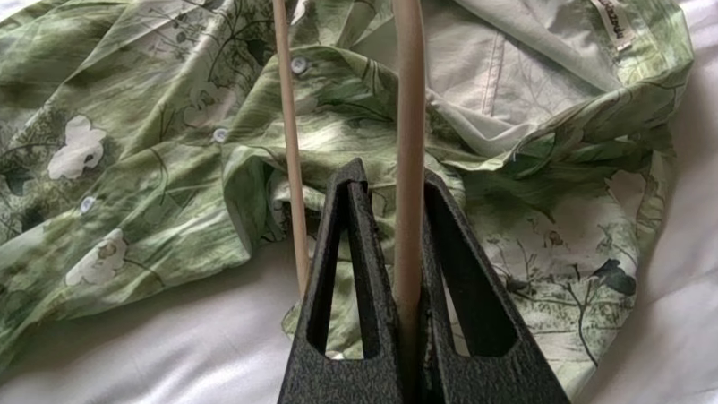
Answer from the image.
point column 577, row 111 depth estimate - 34.1 centimeters.
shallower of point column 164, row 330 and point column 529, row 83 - Point column 164, row 330.
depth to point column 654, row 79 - 35.5 centimeters.
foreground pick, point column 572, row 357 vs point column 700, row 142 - Point column 572, row 357.
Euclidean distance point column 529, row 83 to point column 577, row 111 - 8.8 centimeters.
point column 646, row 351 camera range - 32.4 centimeters.
